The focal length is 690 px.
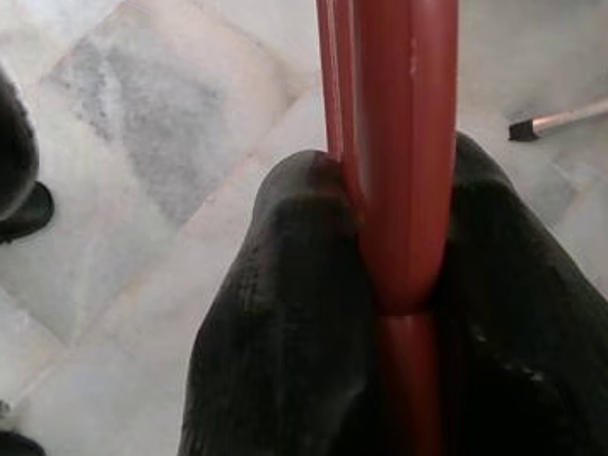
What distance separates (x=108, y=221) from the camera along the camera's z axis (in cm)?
76.1

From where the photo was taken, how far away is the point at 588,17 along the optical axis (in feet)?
3.106

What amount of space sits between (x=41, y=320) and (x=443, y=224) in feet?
2.374

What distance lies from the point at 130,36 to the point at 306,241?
32.76 inches

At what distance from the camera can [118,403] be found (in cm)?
71.1

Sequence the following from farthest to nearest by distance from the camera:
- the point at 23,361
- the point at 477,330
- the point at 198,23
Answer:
1. the point at 198,23
2. the point at 23,361
3. the point at 477,330

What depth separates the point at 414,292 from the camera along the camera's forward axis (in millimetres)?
63

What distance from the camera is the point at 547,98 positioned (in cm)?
90.6

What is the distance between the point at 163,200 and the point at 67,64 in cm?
20.3

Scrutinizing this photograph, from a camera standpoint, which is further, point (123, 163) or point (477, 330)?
point (123, 163)

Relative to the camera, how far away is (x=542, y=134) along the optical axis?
89.3 centimetres

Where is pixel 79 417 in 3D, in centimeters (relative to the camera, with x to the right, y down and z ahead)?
(-22.4, 19.0, 70.2)

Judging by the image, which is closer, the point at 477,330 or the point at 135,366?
the point at 477,330

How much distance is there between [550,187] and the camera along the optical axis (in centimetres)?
87.7

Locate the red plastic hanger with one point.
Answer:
[390, 69]

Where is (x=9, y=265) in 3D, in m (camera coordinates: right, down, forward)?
(-0.308, 0.039, 0.733)

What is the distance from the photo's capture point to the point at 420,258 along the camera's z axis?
0.204 ft
